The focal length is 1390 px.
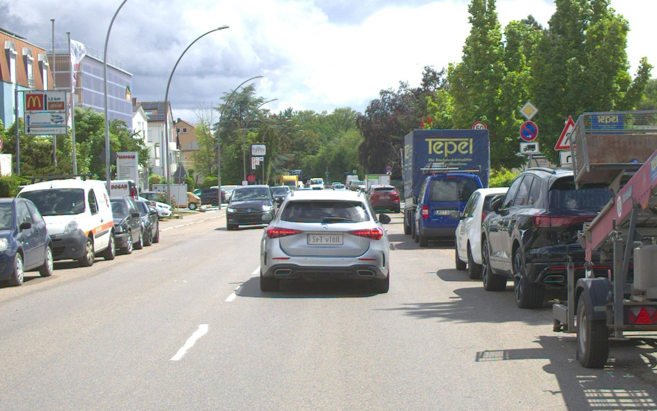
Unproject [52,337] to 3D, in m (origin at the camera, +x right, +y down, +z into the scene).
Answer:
(-2.80, 1.33, 14.15)

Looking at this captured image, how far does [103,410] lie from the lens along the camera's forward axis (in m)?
9.47

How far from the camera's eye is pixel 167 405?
959 centimetres

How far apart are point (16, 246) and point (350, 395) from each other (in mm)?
13179

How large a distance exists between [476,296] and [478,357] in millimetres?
6603

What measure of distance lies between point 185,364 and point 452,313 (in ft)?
17.9

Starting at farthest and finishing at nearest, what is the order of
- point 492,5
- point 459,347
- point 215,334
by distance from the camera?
1. point 492,5
2. point 215,334
3. point 459,347

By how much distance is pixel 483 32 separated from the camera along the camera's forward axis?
59.1 meters

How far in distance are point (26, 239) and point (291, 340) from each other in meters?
9.90

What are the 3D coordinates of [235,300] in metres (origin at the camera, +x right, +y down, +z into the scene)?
(-1.21, 1.23, 18.10)

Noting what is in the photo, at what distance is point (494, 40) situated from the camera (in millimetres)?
59615

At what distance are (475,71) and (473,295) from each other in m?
41.2

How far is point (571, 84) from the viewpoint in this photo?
52378mm

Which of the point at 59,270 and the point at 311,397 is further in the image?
the point at 59,270

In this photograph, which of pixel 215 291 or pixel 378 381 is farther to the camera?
pixel 215 291

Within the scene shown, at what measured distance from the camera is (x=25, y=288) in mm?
22128

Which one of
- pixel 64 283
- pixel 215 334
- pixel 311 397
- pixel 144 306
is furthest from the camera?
pixel 64 283

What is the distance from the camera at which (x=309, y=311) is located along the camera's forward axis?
1681 cm

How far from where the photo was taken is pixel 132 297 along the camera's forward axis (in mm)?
19029

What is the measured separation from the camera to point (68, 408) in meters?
9.63

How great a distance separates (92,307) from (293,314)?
3.01 meters

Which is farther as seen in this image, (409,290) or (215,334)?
(409,290)

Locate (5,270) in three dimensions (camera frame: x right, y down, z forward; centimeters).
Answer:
(-512, 102, 2210)
